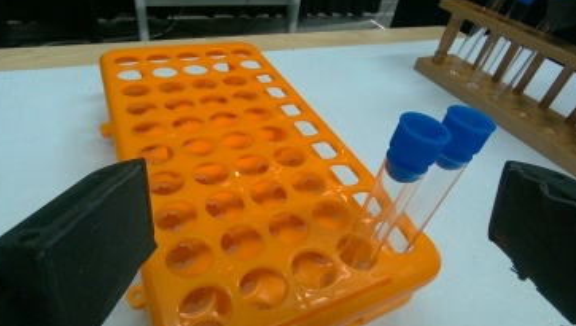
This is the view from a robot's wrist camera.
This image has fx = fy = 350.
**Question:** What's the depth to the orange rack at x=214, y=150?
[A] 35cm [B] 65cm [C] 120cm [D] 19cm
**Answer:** [D]

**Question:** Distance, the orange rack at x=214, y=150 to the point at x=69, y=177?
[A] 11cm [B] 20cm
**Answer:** [A]

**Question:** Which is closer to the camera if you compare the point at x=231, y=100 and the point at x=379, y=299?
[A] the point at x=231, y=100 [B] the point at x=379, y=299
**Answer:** [B]

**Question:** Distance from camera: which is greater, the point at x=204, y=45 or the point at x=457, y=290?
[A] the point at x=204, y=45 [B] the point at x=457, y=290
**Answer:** [A]

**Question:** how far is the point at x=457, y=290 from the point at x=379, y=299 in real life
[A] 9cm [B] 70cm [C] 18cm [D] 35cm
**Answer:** [A]

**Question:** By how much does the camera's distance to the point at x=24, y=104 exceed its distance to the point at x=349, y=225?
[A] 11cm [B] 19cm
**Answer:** [A]

